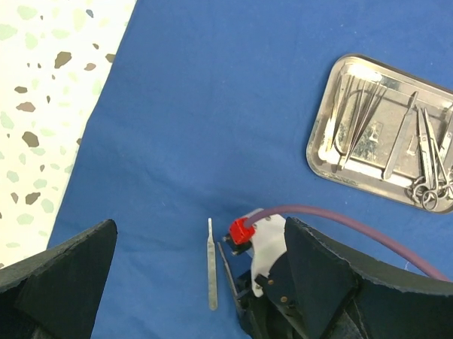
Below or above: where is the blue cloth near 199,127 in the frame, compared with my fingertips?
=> Above.
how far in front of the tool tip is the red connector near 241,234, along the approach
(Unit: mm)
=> 66
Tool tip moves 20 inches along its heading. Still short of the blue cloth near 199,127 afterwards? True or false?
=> False.
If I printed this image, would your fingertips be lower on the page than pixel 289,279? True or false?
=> False.
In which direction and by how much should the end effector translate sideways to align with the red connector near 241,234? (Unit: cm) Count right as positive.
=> +3
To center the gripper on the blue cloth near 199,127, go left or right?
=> left
